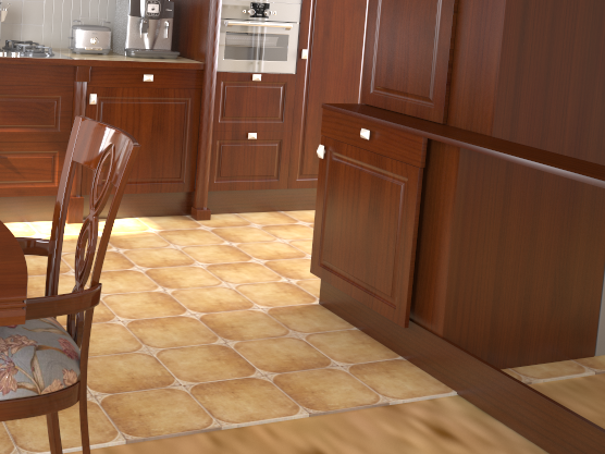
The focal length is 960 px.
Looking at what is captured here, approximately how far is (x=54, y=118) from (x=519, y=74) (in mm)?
2360

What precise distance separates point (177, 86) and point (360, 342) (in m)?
1.90

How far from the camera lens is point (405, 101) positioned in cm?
352

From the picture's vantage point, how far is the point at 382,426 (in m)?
2.94

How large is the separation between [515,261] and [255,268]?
4.29ft

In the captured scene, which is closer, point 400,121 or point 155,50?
point 400,121

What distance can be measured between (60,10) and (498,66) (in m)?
2.77

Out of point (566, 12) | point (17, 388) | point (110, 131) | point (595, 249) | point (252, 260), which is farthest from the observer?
point (252, 260)

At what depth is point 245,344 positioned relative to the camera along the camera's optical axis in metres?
3.41

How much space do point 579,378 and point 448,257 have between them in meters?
0.66

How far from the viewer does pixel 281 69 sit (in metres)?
5.12

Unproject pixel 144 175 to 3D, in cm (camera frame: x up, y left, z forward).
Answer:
(25, 80, 487)

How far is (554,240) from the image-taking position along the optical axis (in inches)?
135

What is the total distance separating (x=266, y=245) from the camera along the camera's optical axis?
4.66 meters

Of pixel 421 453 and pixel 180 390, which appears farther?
pixel 180 390

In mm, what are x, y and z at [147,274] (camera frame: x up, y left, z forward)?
(-199, 645, 4042)

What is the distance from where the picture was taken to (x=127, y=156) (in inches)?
66.1

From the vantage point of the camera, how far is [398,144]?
3294 mm

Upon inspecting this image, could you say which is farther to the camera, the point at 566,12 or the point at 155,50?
the point at 155,50

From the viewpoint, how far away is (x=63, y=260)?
4.11 meters

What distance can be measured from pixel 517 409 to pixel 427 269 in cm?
55

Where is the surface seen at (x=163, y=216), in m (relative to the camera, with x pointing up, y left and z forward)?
(0.05, 0.72, 5.01)

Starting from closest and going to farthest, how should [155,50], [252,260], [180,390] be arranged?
1. [180,390]
2. [252,260]
3. [155,50]
